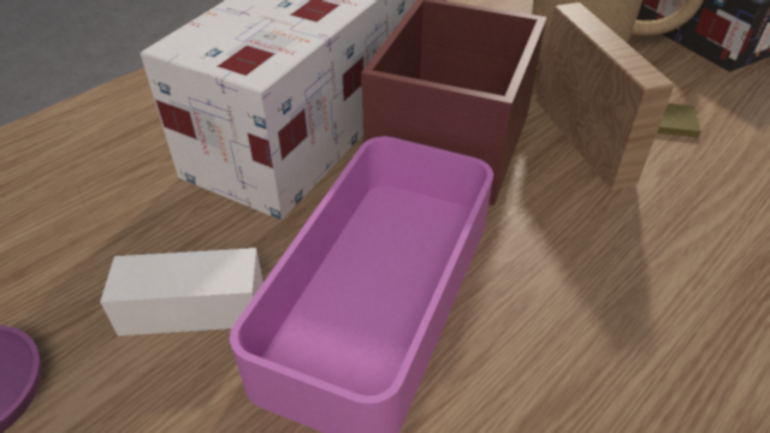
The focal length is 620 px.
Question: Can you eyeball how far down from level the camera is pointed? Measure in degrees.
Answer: Around 44°.

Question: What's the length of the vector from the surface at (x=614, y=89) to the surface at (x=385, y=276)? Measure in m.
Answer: Around 0.15 metres.

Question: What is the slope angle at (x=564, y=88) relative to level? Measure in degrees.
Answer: Around 90°.

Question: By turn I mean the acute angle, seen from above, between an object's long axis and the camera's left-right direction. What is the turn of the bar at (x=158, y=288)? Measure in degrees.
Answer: Around 5°.

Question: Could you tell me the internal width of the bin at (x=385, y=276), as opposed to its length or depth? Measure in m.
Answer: Around 0.06 metres.

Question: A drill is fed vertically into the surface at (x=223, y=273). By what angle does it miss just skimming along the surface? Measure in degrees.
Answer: Around 90°.

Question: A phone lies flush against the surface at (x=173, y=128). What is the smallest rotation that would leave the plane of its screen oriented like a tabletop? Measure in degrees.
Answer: Around 90°.

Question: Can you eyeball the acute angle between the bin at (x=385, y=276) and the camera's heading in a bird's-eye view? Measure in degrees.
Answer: Around 22°.

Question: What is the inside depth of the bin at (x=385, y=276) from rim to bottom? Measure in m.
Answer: Around 0.03 metres.

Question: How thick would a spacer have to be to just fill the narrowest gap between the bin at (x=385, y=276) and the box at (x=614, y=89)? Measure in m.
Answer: Around 0.08 metres.

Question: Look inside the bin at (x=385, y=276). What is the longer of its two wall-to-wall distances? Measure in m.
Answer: Around 0.14 metres.

